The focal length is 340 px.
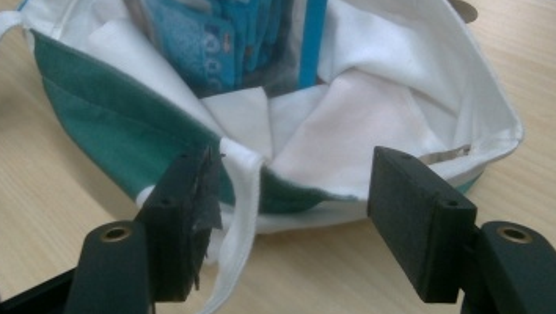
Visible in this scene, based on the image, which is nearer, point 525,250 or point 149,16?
point 525,250

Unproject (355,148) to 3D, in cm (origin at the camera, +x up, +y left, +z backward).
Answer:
(0.5, -4.5, -20.1)

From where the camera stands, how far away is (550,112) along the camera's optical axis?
0.824 feet

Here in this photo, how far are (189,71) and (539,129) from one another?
0.795 feet

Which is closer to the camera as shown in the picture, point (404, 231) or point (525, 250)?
point (525, 250)

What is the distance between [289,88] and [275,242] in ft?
0.33

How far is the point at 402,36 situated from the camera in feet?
0.72

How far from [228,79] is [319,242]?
0.12m

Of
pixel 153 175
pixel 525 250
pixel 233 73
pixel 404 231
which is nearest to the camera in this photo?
pixel 525 250

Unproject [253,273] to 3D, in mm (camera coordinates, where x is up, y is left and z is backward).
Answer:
(-61, 13, -180)

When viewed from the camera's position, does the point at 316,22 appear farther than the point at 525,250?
Yes

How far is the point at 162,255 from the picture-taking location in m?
0.07

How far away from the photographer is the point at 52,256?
0.602ft

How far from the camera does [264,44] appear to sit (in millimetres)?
206

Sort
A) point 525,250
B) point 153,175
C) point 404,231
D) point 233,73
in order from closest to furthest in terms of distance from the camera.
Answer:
point 525,250 < point 404,231 < point 153,175 < point 233,73

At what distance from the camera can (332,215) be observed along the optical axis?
161 millimetres

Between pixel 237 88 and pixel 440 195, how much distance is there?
0.17 metres

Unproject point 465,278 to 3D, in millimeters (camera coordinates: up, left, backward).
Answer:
(-26, -39, -74)

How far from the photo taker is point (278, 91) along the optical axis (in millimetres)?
227

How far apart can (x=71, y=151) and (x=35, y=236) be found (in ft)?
0.20

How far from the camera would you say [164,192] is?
74 millimetres

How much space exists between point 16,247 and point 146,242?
17.3 centimetres

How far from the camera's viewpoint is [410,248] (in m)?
0.08
